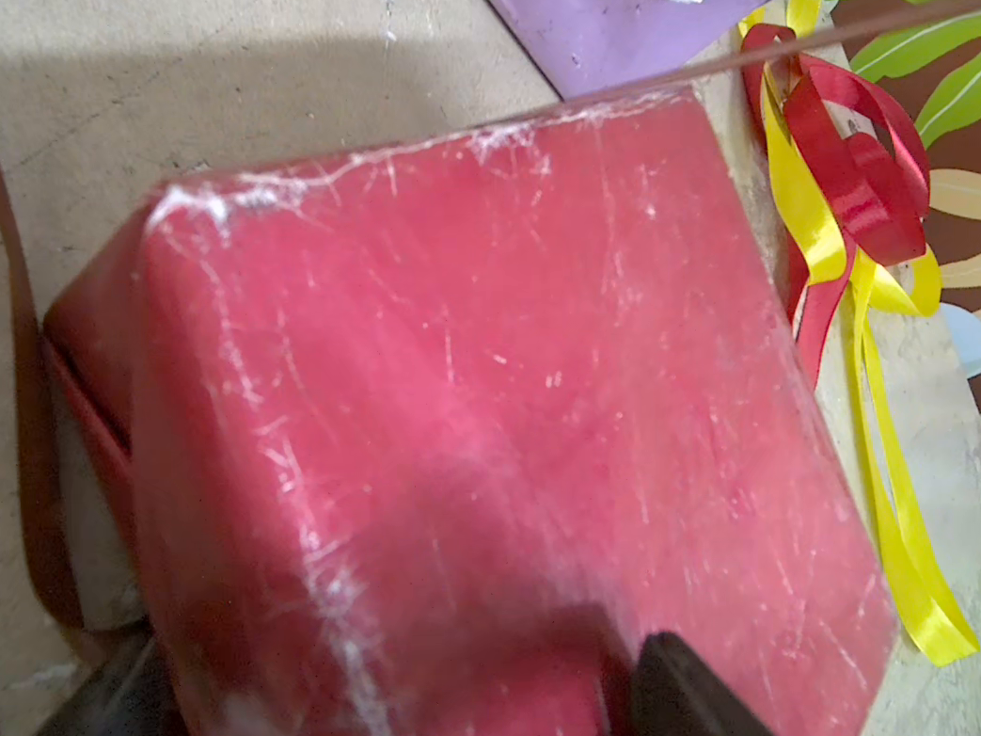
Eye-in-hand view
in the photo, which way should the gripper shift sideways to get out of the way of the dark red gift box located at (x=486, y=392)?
left

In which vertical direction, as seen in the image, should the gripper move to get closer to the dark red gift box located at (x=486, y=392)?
up

